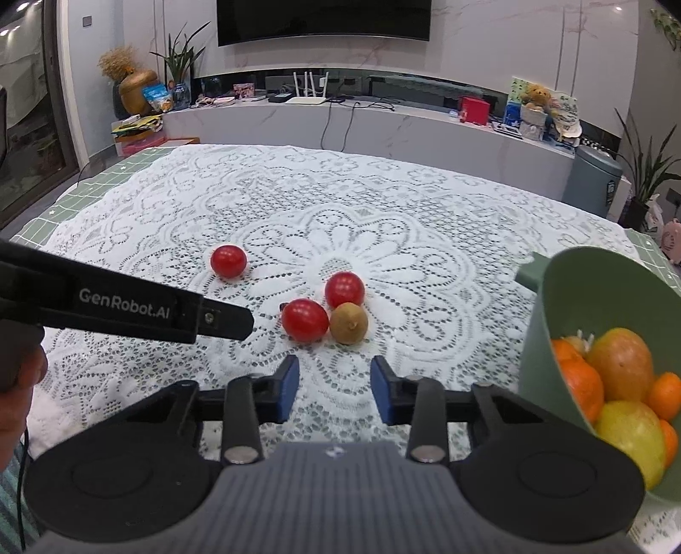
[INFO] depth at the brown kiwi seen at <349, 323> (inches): 8.1
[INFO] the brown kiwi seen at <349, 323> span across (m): 0.026
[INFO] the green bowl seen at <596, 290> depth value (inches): 7.4
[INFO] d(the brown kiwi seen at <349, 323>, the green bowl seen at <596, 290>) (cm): 19.6
